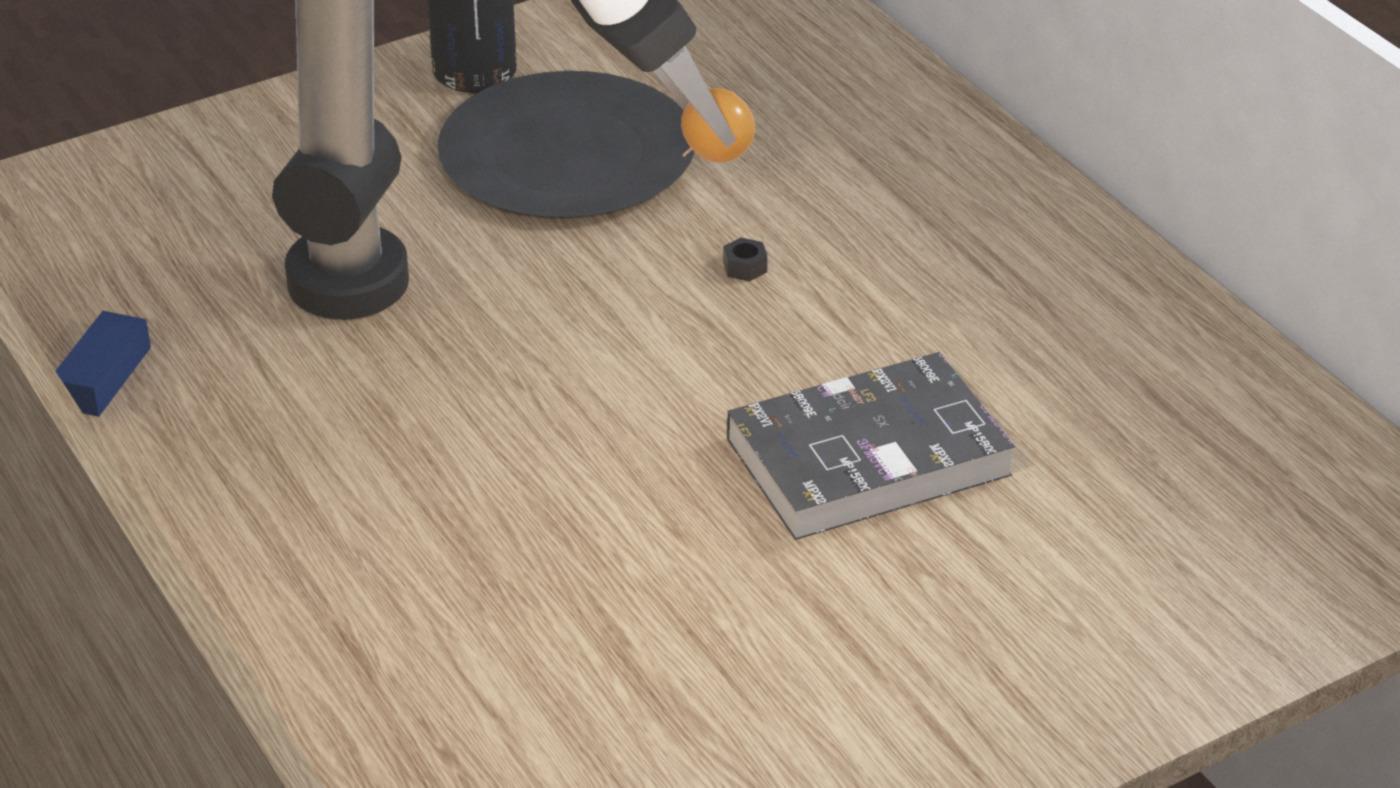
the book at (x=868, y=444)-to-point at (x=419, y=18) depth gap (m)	1.7
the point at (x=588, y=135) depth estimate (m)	2.7
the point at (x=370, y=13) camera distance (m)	2.3
